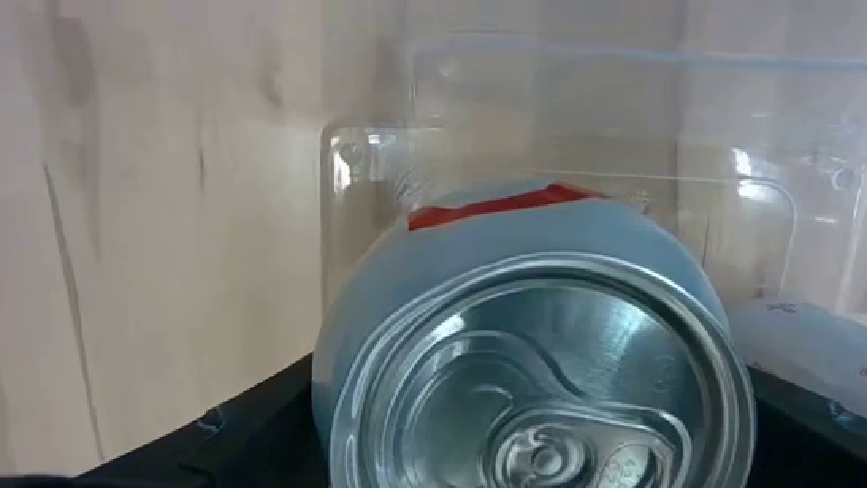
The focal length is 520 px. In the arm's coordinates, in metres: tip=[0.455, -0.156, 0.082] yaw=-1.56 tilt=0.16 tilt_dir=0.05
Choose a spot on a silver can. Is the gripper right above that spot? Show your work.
Silver can: at (531, 415)
Where the gripper would land: (518, 371)
Gap right in the picture ≈ -0.001 m
Gap up in the picture ≈ 0.005 m, ignoring height (the point only appears below the landing spot because of the viewpoint)
Picture right, in the arm's axes = (cos(yaw), sin(yaw)) = (cos(-1.56), sin(-1.56)) = (0.011, -1.000)
Picture up, in the arm's axes = (-sin(yaw), cos(yaw)) = (1.000, 0.011)
Move = gap right × picture right + gap up × picture up = -0.001 × (0.011, -1.000) + 0.005 × (1.000, 0.011) = (0.005, 0.001) m
Target = tip + move = (0.455, -0.156) + (0.005, 0.001) = (0.460, -0.155) m
Length of the move = √(0.005² + 0.001²) = 0.005 m
Lined up (within 0.02 m)? 0.005 < 0.02, so yes
